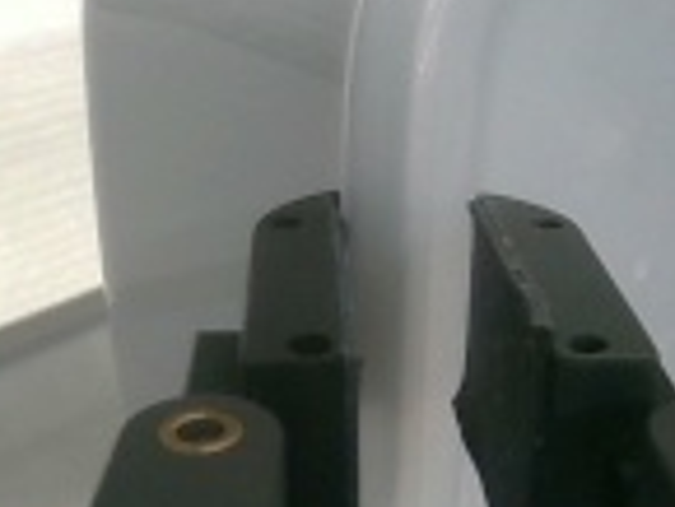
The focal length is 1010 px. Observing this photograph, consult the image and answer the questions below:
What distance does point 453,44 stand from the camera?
4.46 inches

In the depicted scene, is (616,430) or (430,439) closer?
(616,430)

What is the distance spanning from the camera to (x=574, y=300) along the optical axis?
3.57 inches

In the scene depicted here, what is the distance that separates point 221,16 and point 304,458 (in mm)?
75

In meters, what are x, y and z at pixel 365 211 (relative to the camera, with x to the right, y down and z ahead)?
(0.003, -0.005, 0.121)

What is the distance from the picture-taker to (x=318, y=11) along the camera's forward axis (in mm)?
128

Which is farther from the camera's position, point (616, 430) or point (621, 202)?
point (621, 202)

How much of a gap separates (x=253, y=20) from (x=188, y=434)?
0.073 meters

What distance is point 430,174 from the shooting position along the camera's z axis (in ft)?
0.382

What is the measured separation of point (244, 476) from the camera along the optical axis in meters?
0.071

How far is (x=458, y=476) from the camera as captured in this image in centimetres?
13.7

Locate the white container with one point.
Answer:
[565,100]

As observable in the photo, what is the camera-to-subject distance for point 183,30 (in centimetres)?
14.6

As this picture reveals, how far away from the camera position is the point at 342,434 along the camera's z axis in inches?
3.33

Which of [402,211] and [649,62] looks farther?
[649,62]

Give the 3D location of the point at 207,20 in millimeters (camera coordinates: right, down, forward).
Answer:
(-18, -32, 142)

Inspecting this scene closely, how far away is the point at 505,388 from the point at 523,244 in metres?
0.017
